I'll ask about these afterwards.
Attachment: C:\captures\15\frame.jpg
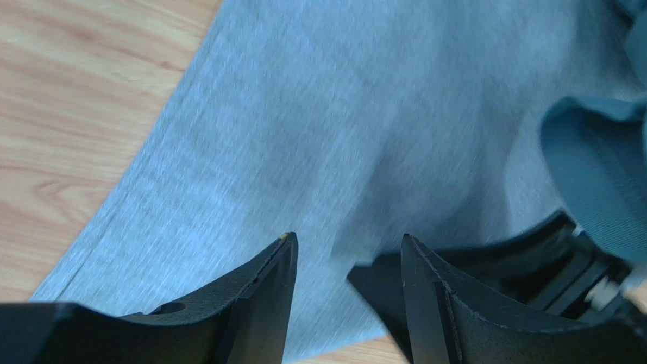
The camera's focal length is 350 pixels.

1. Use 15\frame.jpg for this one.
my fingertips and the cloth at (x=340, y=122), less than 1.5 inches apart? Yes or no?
No
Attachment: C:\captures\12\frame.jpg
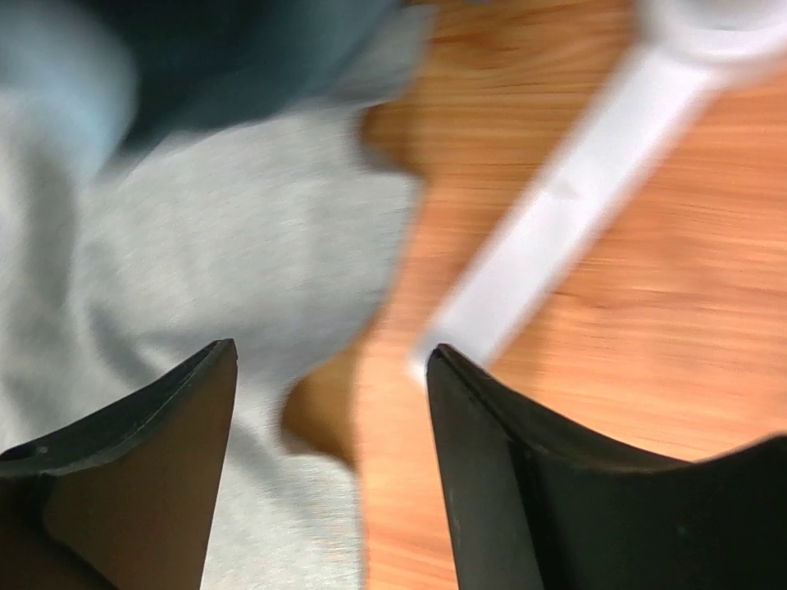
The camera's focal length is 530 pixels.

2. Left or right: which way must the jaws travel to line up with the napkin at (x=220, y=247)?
Left
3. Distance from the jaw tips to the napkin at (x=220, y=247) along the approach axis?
5.0 inches
